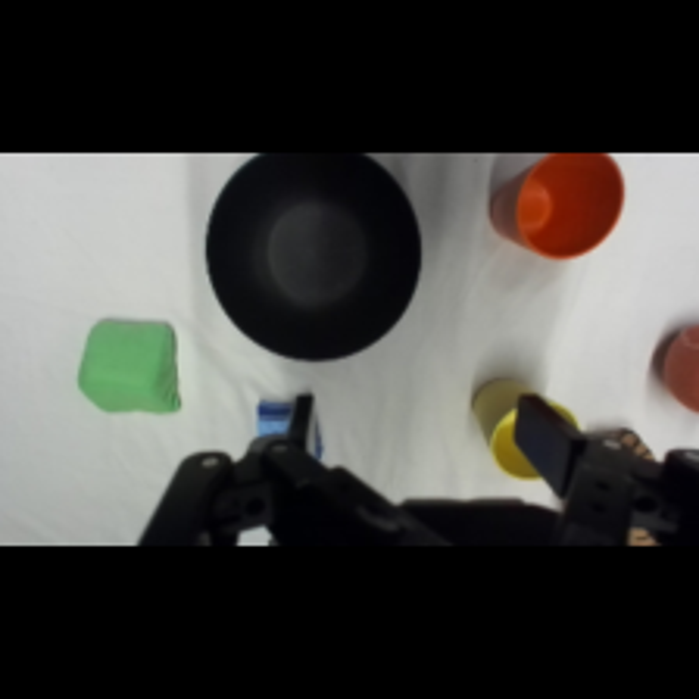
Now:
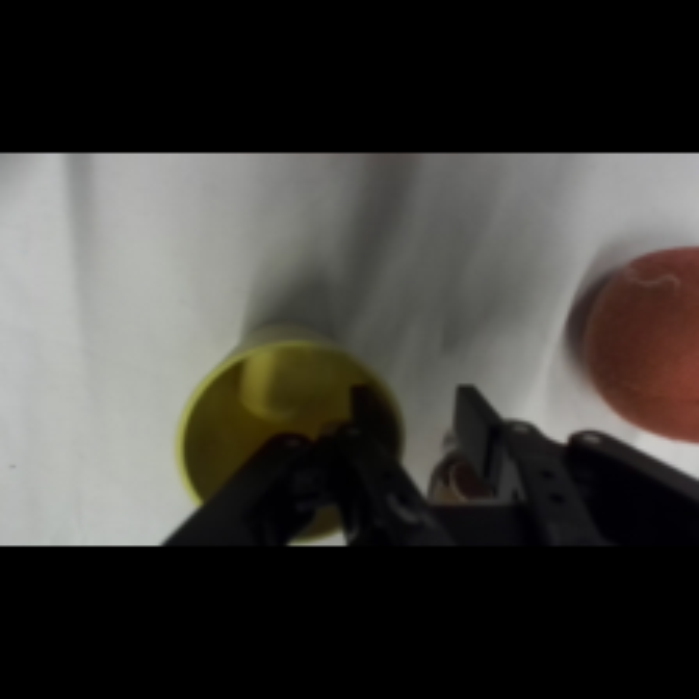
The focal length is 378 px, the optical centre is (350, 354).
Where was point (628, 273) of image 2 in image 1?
[685, 339]
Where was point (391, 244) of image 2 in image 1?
[553, 332]
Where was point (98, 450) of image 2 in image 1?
[405, 446]
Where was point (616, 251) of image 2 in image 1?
[674, 320]
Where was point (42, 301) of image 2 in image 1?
[389, 377]
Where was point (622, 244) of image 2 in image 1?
[677, 317]
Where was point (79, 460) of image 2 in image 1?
[396, 451]
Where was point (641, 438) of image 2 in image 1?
out of view
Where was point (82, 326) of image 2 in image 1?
[405, 386]
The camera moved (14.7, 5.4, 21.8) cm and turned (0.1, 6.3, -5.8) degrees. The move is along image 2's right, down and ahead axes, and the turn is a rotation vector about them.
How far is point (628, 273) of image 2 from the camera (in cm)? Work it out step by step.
Match in image 1: (685, 339)
Lens distortion: small
With the camera's turn undone = (685, 339) rotated by (-0.1, -6.3, 5.8) degrees = (617, 370)
Parallax in y = 370 - 273 = 97 px
Pixels from centre = 370 - 354 = 16 px
Depth = (focal length × move down - pixels from centre × move ahead) / parallax = (378 × 5.4 - 16 × 21.8) / 97 = (2041.2 - 348.8) / 97 = 1692.4 / 97 = 17.4 cm
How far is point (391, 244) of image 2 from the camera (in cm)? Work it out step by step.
Match in image 1: (553, 332)
Lens distortion: small
With the camera's turn undone = (553, 332) rotated by (-0.1, -6.3, 5.8) degrees = (503, 351)
Parallax in x = 503 - 391 = 112 px
Pixels from centre = 503 - 350 = 153 px
Depth = (focal length × move right - pixels from centre × move ahead) / parallax = (378 × 14.7 - 153 × 21.8) / 112 = (5556.6 - 3335.4) / 112 = 2221.2 / 112 = 19.8 cm
